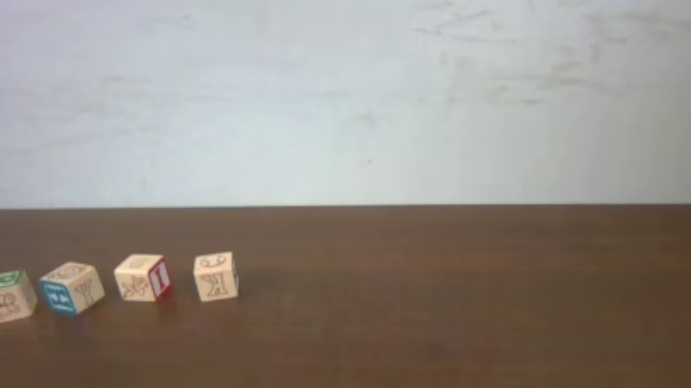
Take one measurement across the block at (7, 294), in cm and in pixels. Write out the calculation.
True size ≈ 3.7 cm
Opposite edges: (2, 274), (13, 319)
Apparent size = sqrt((13 - 2)^2 + (319 - 274)^2) = 46 px
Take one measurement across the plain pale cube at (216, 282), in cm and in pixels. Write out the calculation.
True size ≈ 3.9 cm
Opposite edges: (212, 253), (219, 299)
Apparent size = sqrt((219 - 212)^2 + (299 - 253)^2) = 47 px
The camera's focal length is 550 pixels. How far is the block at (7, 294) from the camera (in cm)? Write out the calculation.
Distance from the camera = focal length * true size / apparent size = 550 * 3.7 / 46 = 44.2 cm
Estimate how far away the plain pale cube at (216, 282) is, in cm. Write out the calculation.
Distance from the camera = focal length * true size / apparent size = 550 * 3.9 / 47 = 45.6 cm
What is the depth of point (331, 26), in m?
0.540
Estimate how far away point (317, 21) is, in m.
0.539
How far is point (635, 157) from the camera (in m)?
0.585
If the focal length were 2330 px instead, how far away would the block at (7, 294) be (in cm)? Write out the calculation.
Distance from the camera = focal length * true size / apparent size = 2330 * 3.7 / 46 = 187.4 cm
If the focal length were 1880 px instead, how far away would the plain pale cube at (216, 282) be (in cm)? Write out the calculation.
Distance from the camera = focal length * true size / apparent size = 1880 * 3.9 / 47 = 156.0 cm
